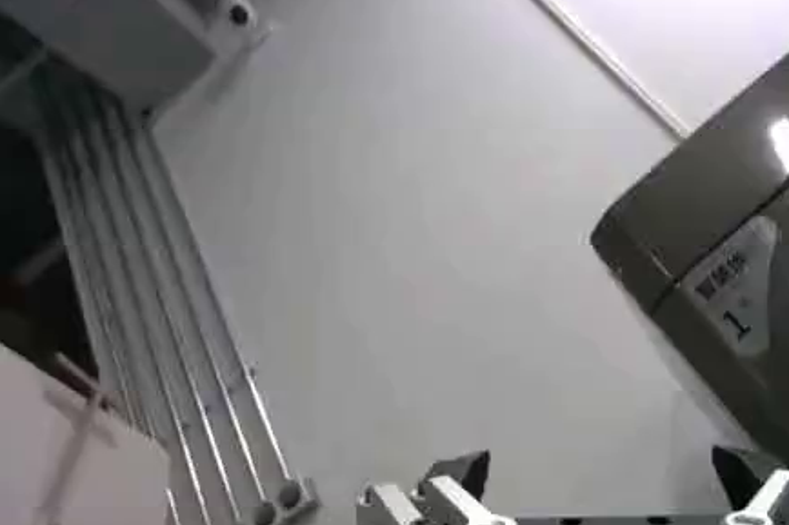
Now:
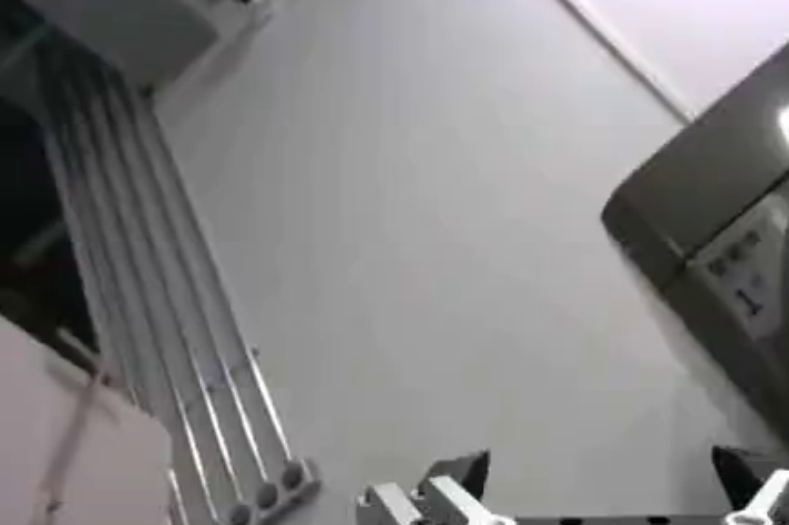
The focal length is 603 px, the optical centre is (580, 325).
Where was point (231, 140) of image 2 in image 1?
[229, 160]
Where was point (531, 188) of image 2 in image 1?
[526, 205]
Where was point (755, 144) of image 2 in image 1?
[741, 167]
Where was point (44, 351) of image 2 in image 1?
[41, 377]
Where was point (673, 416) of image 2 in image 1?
[669, 431]
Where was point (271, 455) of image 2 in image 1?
[269, 474]
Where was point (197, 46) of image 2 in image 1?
[195, 66]
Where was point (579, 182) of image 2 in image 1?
[573, 199]
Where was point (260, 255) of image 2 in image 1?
[258, 274]
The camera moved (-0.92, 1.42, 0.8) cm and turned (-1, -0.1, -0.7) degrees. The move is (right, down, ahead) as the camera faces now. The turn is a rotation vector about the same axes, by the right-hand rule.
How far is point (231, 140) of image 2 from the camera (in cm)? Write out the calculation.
Same point in image 1: (229, 160)
Lens distortion: small
Corrected for the turn = (229, 160) rotated by (1, 0.1, 0.7) degrees = (231, 145)
Parallax in y = 145 - 140 = 5 px, too small to triangulate
Depth by eye ≈ 210.8 cm
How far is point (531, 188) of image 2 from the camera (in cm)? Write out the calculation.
Same point in image 1: (526, 205)
Lens distortion: small
Corrected for the turn = (526, 205) rotated by (1, 0.1, 0.7) degrees = (528, 193)
Parallax in y = 193 - 188 = 5 px, too small to triangulate
Depth by eye ≈ 167.9 cm
